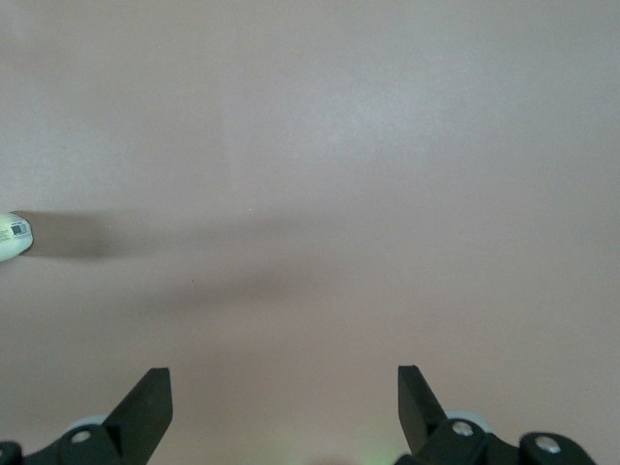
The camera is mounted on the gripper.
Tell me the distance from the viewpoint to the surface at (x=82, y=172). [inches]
24
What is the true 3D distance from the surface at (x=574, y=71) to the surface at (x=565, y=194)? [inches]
7
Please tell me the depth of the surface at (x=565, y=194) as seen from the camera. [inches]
24
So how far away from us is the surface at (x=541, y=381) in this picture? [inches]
27
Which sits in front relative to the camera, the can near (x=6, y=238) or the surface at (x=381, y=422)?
can near (x=6, y=238)
